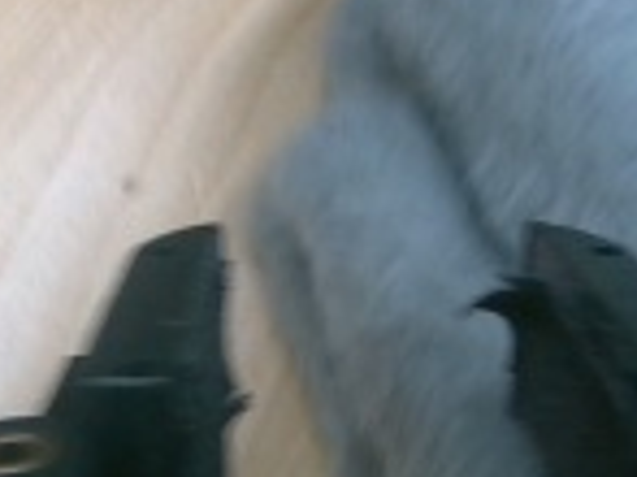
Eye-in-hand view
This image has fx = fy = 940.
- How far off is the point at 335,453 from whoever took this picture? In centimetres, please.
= 16.4
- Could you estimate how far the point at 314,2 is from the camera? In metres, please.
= 0.218
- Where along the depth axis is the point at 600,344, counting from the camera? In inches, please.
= 3.3
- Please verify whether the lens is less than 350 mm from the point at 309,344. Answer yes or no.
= yes
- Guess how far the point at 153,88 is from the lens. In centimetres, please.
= 19.9
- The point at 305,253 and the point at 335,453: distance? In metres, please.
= 0.036
